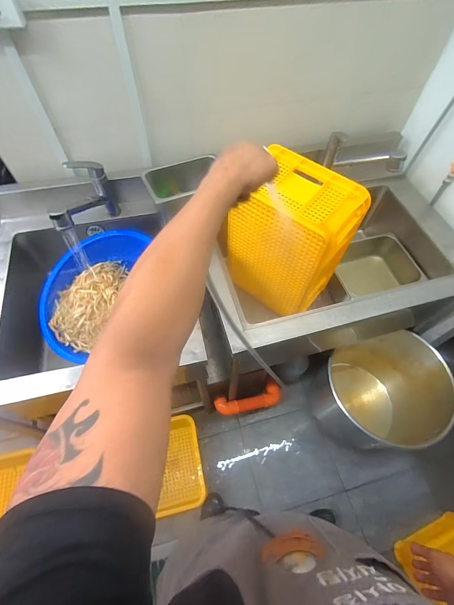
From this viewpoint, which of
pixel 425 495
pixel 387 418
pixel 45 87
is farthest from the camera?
pixel 387 418

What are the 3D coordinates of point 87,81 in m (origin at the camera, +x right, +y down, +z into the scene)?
(-0.387, -0.612, 0.851)

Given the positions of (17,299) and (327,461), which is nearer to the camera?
(17,299)

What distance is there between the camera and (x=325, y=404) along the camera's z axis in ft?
4.725

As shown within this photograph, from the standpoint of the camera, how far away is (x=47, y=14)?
2.350 feet

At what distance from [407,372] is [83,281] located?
1437 millimetres

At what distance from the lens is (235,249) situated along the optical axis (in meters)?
1.033

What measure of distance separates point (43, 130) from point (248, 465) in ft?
4.879

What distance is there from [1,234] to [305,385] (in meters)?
1.421

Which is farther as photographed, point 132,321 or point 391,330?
point 391,330

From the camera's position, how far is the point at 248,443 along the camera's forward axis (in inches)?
56.43

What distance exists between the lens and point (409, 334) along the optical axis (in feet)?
4.283

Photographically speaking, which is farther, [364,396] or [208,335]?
[364,396]

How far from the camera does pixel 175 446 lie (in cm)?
139.8

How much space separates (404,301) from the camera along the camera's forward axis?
0.873 metres

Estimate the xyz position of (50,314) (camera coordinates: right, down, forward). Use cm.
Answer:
(-55.8, 4.1, 94.1)

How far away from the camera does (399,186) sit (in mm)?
1257

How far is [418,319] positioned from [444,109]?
76.7 cm

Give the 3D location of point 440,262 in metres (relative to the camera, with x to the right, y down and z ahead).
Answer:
(0.761, -0.143, 1.050)

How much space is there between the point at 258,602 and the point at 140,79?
110.6 centimetres

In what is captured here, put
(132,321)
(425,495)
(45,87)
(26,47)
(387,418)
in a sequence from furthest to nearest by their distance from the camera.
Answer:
(387,418) > (425,495) > (45,87) > (26,47) > (132,321)

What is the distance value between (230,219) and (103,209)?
1.446 ft

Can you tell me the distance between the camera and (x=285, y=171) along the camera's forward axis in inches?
33.44
